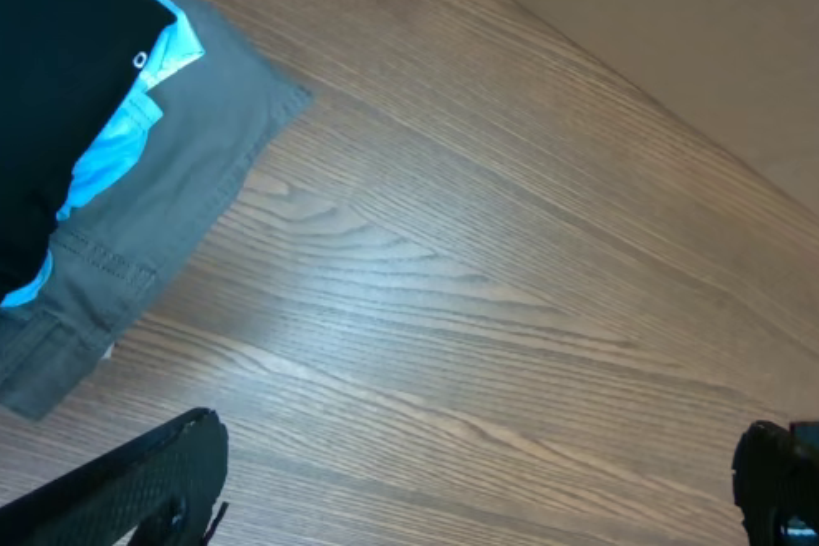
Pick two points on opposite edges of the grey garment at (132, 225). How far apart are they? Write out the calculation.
True size ≈ 25.3 cm
Edges: (41, 417), (228, 24)
Apparent size = sqrt((228 - 41)^2 + (417 - 24)^2) = 435 px
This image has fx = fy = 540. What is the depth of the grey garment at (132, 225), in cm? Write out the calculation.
Distance from the camera = focal length * true size / apparent size = 540 * 25.3 / 435 = 31.4 cm
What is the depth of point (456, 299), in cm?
47.4
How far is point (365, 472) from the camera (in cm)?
43.2
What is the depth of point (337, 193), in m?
0.43
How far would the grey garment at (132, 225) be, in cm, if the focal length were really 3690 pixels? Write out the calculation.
Distance from the camera = focal length * true size / apparent size = 3690 * 25.3 / 435 = 214.6 cm
